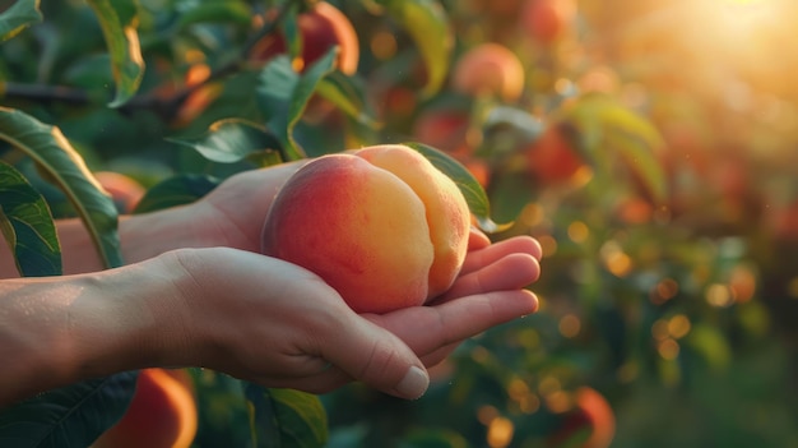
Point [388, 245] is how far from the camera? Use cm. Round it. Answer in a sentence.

The depth is 64 centimeters.

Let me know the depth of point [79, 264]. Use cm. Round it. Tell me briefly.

Roughly 75 centimeters from the viewpoint.

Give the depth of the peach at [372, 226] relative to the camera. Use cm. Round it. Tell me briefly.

64 centimeters from the camera.

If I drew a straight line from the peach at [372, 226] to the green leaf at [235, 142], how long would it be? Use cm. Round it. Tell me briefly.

About 12 centimeters, straight-line.

